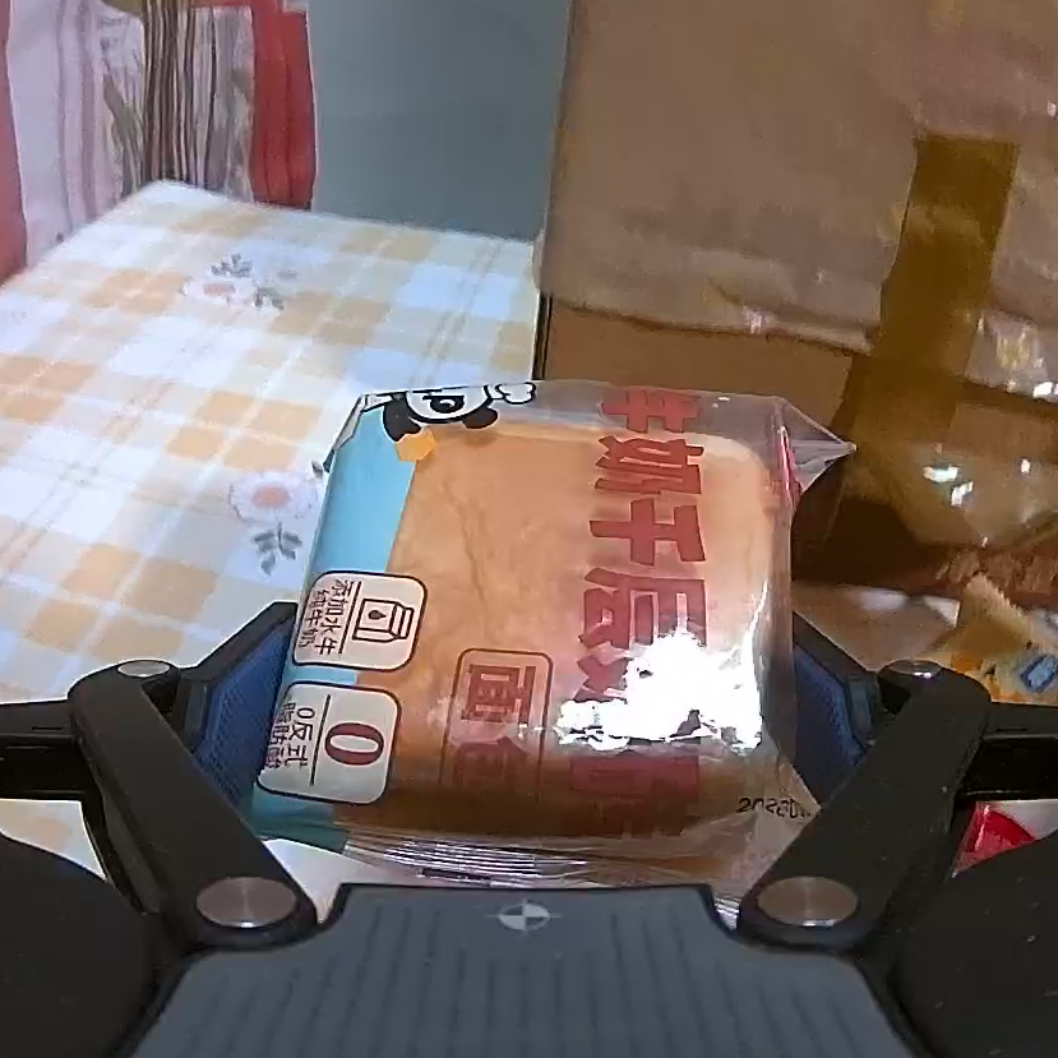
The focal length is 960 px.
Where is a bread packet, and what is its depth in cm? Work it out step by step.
Location: (549, 617)
Edges: (301, 599), (791, 662)
Apparent size = √((791 - 301)² + (662 - 599)²) = 494 px
True size ≈ 6.9 cm
Depth = focal length · true size / apparent size = 960 · 6.9 / 494 = 13.4 cm
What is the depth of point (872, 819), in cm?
6.9
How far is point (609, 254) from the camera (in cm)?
26.2
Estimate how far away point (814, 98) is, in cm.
23.0
